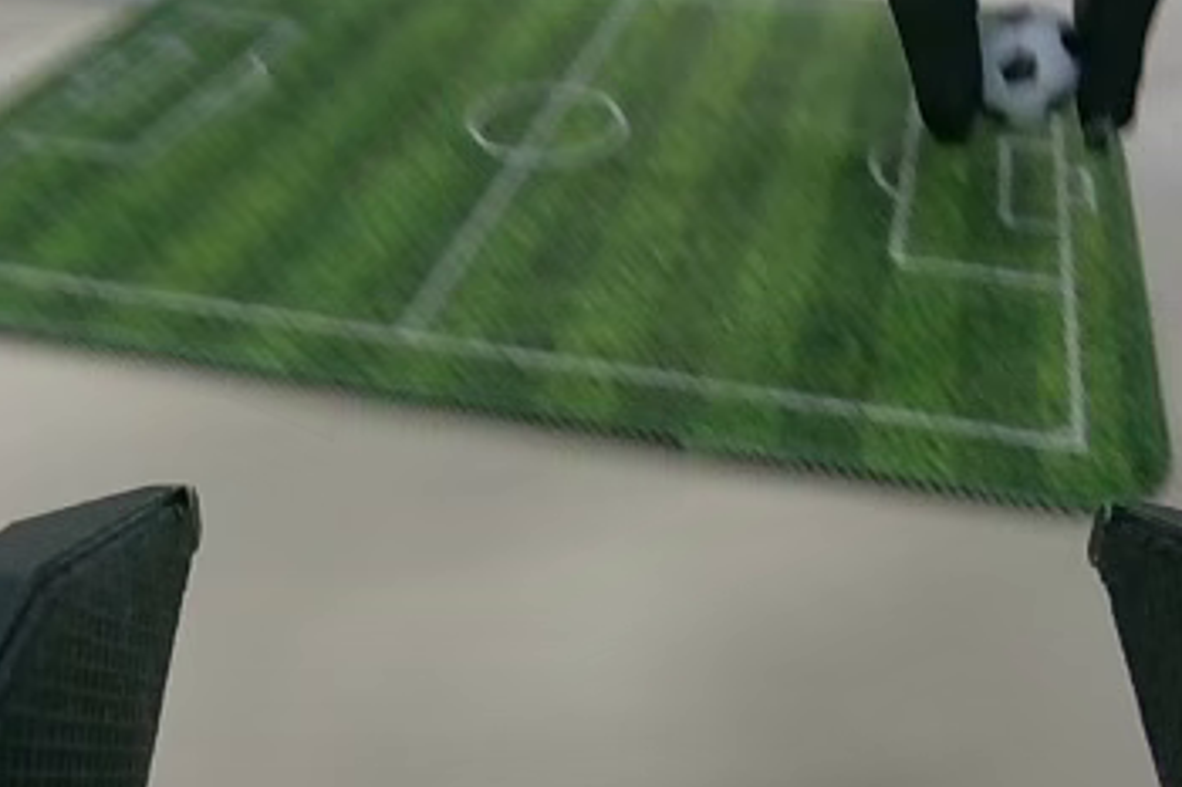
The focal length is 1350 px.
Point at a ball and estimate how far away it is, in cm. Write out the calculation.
Position in the image: (1028, 45)
Endpoints: (1028, 8), (1028, 126)
Size in pixels = 126 - 8 = 118 px
Physical size ≈ 2.2 cm
Distance = focal length × physical size / size in pixels = 1350 × 2.2 / 118 = 25.2 cm
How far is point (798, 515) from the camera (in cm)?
18.1
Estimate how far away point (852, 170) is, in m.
0.26
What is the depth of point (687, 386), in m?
0.20
